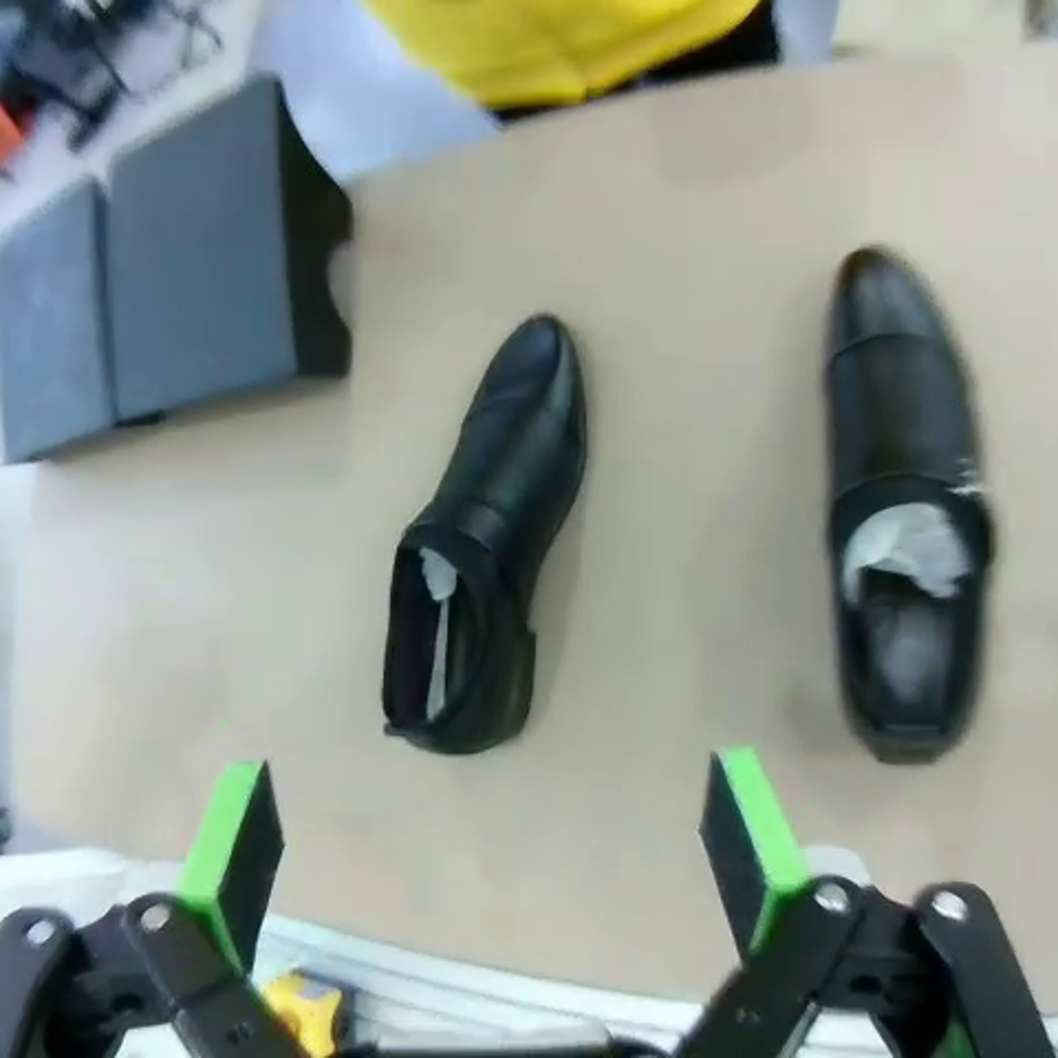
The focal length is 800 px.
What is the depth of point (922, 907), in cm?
8.7
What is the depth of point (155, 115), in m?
2.456
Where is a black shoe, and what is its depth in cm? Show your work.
Position in the image: (459, 666)
Edge pixels: (435, 751), (533, 319)
Apparent size = √((533 − 435)² + (751 − 319)²) = 443 px
True size ≈ 26.8 cm
Depth = focal length × true size / apparent size = 800 × 26.8 / 443 = 48.4 cm
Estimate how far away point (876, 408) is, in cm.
35.0
